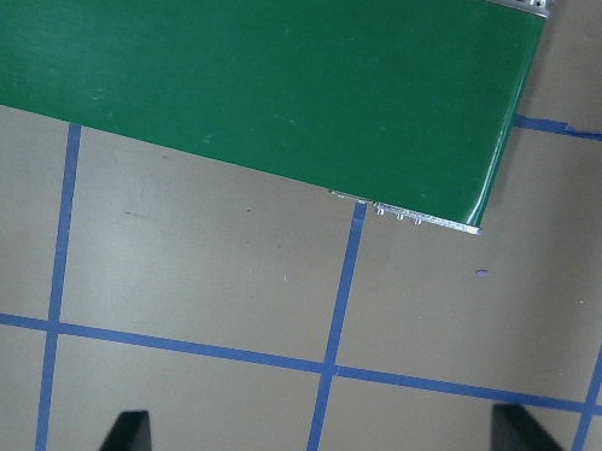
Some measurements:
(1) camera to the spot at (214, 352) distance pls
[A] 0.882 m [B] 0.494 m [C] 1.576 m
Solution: B
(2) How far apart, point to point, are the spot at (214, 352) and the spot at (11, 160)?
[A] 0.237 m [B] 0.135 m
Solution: A
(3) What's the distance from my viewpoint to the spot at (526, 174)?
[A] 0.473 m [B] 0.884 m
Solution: A
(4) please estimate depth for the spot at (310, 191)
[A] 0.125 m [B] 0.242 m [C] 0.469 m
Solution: C
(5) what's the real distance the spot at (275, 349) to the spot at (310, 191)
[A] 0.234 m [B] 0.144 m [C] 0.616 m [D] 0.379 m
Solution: B
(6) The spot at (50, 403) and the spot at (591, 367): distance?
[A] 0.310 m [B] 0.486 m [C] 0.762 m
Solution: B
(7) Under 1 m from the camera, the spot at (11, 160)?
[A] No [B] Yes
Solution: B
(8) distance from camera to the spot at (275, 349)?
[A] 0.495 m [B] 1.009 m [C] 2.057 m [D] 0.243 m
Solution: A
